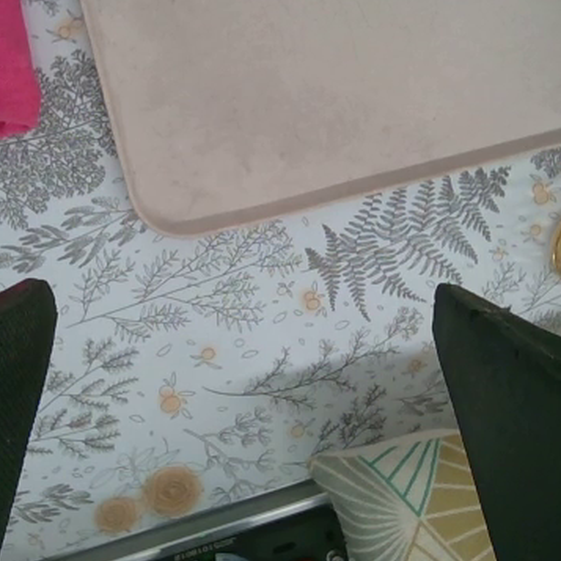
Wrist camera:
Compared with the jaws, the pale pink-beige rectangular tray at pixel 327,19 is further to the right in the image.
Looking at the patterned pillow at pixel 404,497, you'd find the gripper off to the left in this shot.
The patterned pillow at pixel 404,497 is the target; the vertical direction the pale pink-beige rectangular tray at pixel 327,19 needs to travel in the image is down.
